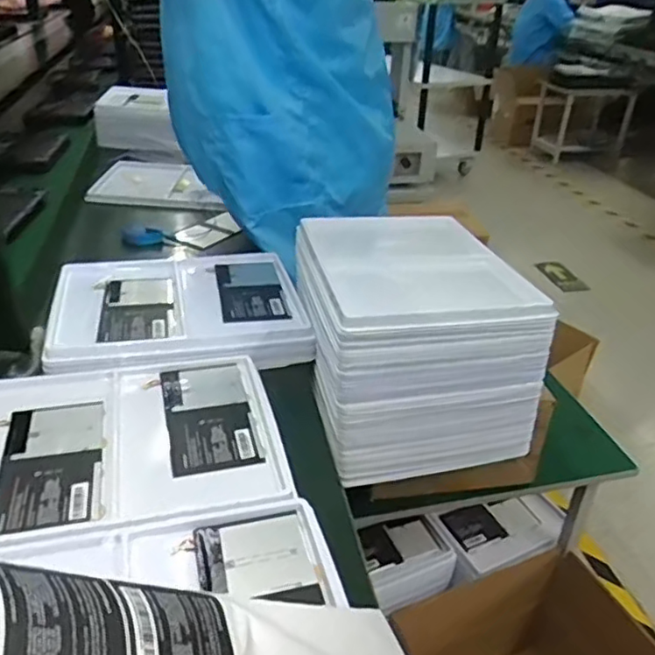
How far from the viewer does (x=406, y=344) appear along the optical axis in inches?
25.71

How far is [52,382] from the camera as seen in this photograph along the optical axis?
67.6 cm

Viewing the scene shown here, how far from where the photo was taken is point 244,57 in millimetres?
886

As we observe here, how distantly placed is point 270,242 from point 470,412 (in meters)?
0.475

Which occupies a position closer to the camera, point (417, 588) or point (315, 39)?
point (315, 39)

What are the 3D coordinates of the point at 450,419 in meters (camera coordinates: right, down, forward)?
(0.144, 0.108, 0.712)

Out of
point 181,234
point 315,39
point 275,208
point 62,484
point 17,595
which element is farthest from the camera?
point 181,234

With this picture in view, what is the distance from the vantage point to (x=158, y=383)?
0.700 metres

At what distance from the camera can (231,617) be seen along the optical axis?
0.351 meters

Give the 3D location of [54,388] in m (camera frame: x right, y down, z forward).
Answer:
(-0.301, 0.067, 0.670)

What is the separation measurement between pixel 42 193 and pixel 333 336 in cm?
81.3

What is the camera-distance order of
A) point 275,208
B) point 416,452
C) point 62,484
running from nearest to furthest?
point 62,484
point 416,452
point 275,208

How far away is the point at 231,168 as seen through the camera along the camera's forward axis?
0.967 m

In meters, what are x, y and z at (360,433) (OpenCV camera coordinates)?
(0.037, 0.121, 0.692)

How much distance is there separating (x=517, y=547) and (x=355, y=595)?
0.711 meters

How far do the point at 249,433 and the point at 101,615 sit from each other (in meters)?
0.369

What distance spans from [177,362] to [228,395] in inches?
3.37

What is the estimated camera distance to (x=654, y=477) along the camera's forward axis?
5.058 feet

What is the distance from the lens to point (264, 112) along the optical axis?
0.940m

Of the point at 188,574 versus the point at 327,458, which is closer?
the point at 188,574

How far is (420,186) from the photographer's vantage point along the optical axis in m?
1.891

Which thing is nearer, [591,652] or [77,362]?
[77,362]

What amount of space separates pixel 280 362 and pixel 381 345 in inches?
6.74
